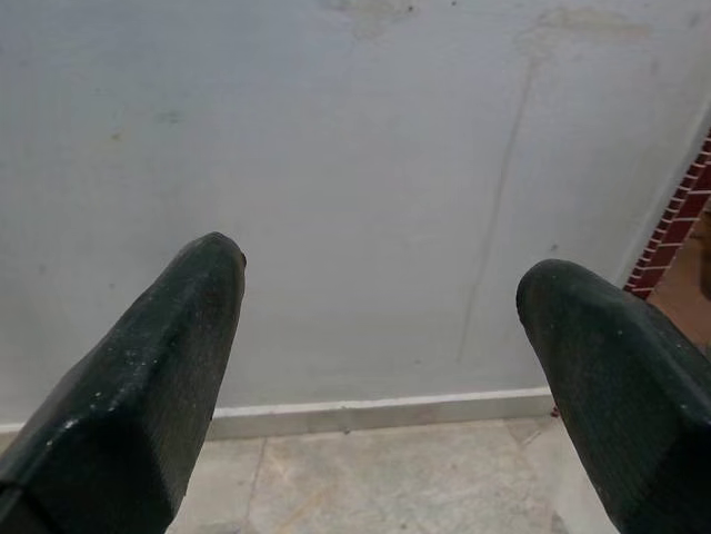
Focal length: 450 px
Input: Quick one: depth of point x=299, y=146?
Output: 0.626 meters
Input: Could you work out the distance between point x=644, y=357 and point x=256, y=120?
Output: 0.599 meters
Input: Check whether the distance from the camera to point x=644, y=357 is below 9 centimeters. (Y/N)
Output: Y
